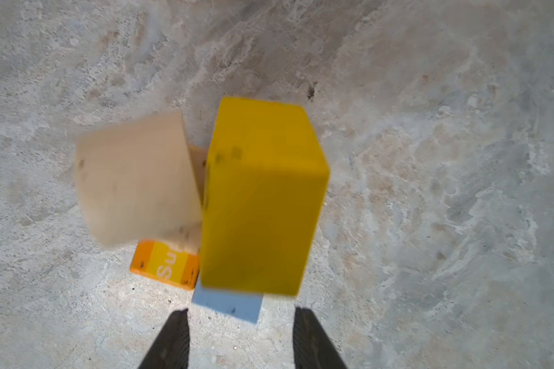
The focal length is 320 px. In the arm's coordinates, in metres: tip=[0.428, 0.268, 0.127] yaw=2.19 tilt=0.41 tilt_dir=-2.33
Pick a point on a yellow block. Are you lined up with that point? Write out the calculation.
Yellow block: pixel (169, 265)
Spot straight below the gripper: (250, 222)
Offset right in the image ≈ -0.041 m
Offset up in the image ≈ -0.013 m
Image right, in the arm's axes = (cos(yaw), sin(yaw)) = (cos(2.19), sin(2.19)) = (-0.580, 0.814)
Image up, in the arm's axes = (-sin(yaw), cos(yaw)) = (-0.814, -0.580)
Move = offset right · image right + offset up · image up = -0.041 · (-0.580, 0.814) + (-0.013) · (-0.814, -0.580) = (0.034, -0.026) m
New position = tip + move = (0.428, 0.268) + (0.034, -0.026) = (0.462, 0.242) m
Distance to move = √(0.034² + (-0.026)²) = 0.043 m
Lined up (within 0.02 m)? 0.043 ≥ 0.02, so no
